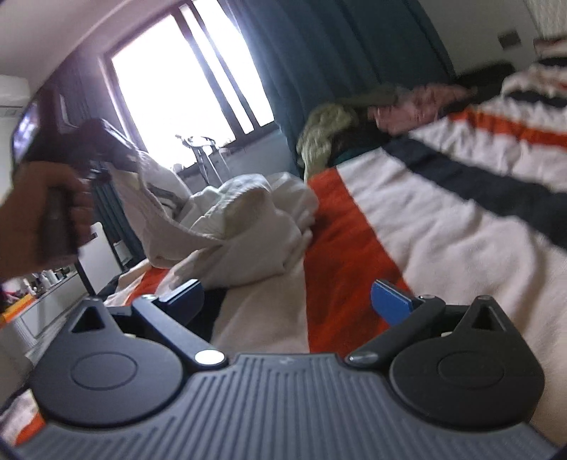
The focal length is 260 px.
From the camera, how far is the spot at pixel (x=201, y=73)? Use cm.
about 174 centimeters

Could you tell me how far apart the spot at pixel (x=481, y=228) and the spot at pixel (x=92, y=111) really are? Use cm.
about 248 centimeters

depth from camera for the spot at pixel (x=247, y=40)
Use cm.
about 146 centimeters

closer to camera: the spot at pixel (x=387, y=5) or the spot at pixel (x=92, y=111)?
the spot at pixel (x=387, y=5)

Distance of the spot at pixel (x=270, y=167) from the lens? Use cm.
about 178 centimeters

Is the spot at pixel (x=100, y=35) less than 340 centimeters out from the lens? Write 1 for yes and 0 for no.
1

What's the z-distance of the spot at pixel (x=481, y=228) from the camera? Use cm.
about 19 centimeters

